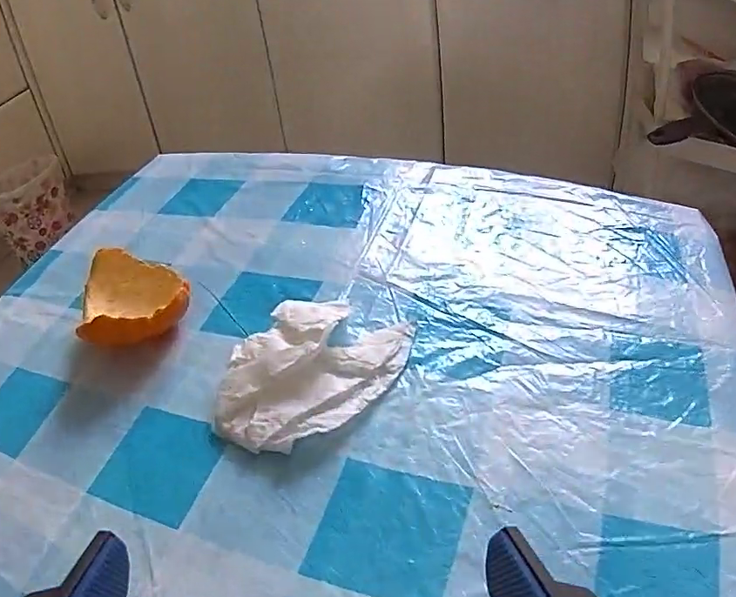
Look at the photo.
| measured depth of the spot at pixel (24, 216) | 1037 mm |
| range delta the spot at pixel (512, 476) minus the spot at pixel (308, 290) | -104 mm |
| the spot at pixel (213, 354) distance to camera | 273 mm |
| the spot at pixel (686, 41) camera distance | 766 mm |
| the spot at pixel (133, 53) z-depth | 1126 mm |
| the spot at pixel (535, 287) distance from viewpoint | 297 mm |
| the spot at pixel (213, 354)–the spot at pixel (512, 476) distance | 162 mm |
